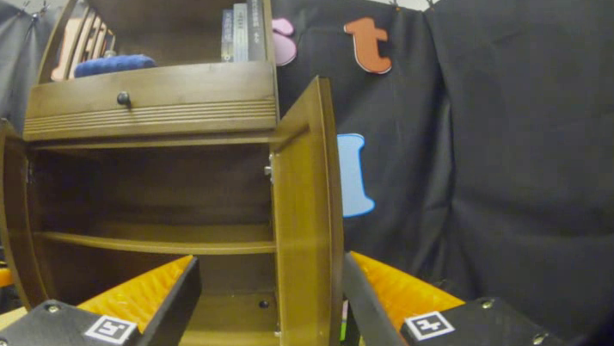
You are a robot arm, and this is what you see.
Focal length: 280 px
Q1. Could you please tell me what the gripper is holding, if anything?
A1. Nothing visible

Q2. I'd like the distance from the camera to the wooden shoe cabinet at (148, 105). Measure in mm.
A2. Maybe 423 millimeters.

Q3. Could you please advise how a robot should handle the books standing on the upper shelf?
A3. Grip one book gently by its spine and pull it straight out, keeping the others upright.

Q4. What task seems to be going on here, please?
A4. Possibly opening or closing a cabinet

